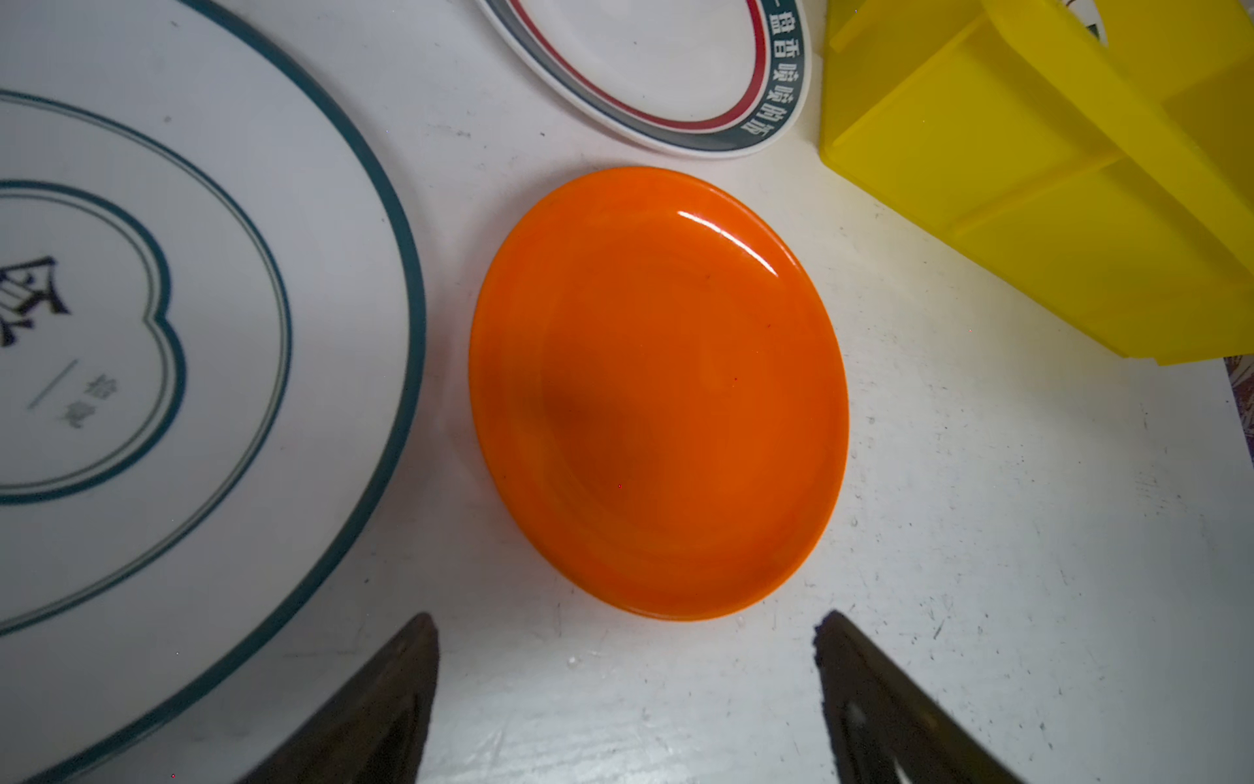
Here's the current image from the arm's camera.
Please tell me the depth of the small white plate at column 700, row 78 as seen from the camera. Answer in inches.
8.2 inches.
